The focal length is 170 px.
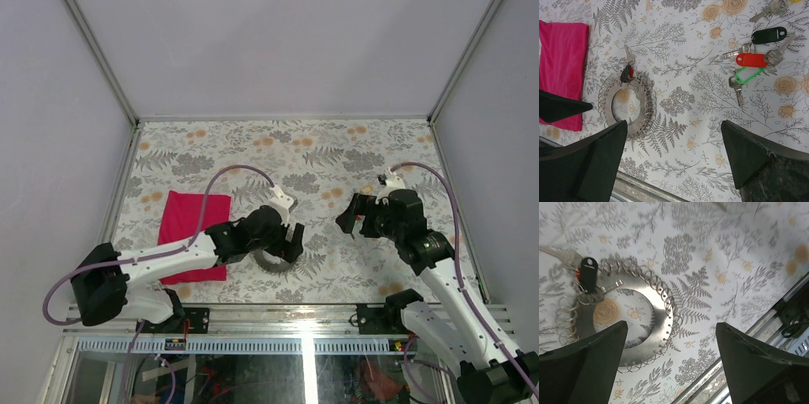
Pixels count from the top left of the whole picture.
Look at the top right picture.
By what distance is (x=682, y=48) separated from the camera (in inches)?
12.51

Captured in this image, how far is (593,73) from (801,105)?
1.463ft

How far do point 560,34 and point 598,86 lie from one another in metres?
0.20

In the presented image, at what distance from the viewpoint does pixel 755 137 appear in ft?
0.33

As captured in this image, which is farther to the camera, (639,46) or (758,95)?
(639,46)

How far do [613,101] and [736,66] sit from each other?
0.29 metres

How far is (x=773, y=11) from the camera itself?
25.2cm

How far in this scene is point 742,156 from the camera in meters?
0.10

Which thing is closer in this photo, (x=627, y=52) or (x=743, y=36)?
(x=743, y=36)

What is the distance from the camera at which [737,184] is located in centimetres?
11.6

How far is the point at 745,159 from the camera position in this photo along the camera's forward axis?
0.10 meters

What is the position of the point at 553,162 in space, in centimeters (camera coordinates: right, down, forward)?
(-4.5, 2.2, 6.0)

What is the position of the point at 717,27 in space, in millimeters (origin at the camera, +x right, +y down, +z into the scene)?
(74, -134, 289)

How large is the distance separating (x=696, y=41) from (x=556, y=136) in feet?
1.64

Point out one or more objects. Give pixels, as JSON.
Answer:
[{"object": "keyring", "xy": [639, 122]}]

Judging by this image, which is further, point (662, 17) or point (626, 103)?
point (626, 103)

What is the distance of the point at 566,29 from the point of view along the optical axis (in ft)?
1.46

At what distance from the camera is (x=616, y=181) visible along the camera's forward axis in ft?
1.29
